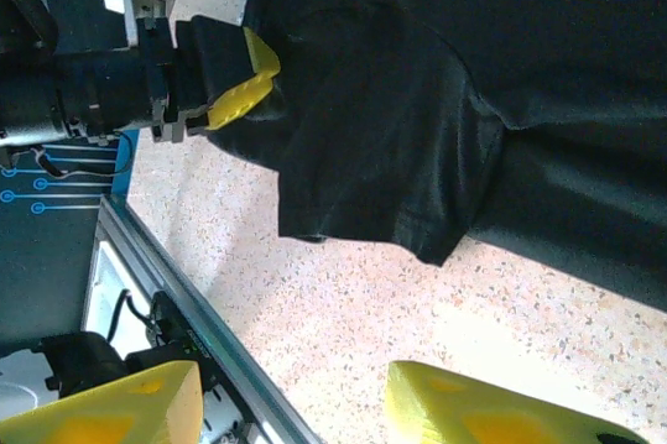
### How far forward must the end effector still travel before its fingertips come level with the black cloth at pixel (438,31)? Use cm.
21.0 centimetres

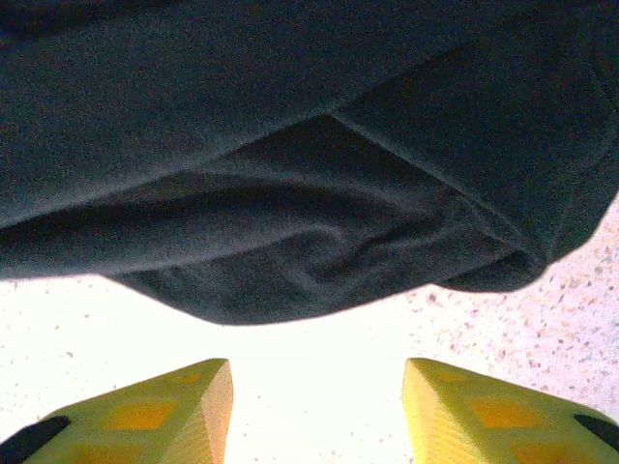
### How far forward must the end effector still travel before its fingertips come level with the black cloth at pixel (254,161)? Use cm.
7.0 centimetres

